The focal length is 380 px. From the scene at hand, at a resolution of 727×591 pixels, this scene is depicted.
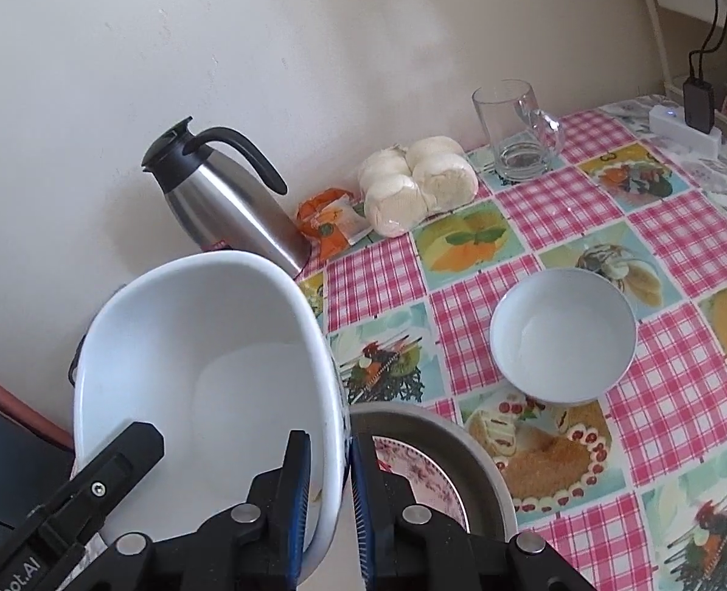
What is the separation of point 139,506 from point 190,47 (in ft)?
1.916

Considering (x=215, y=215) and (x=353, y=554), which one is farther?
(x=215, y=215)

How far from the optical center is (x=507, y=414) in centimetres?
27.4

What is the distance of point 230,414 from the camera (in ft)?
0.492

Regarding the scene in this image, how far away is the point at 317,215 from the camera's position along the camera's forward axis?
0.530m

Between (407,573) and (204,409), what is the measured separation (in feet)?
0.405

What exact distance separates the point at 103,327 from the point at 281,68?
0.500 m

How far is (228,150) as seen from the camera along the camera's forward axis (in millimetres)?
531

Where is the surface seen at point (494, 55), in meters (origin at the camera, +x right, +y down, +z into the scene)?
(0.210, -0.378, 0.469)

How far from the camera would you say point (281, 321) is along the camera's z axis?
5.49 inches

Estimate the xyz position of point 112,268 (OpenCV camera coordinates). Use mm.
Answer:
(-540, -76, 683)

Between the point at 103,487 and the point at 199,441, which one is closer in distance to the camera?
the point at 103,487

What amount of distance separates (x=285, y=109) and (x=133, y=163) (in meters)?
0.284

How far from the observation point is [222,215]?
1.502 ft

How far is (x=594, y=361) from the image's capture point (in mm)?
238

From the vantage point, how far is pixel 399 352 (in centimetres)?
36.6

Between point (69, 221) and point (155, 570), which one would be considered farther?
point (69, 221)
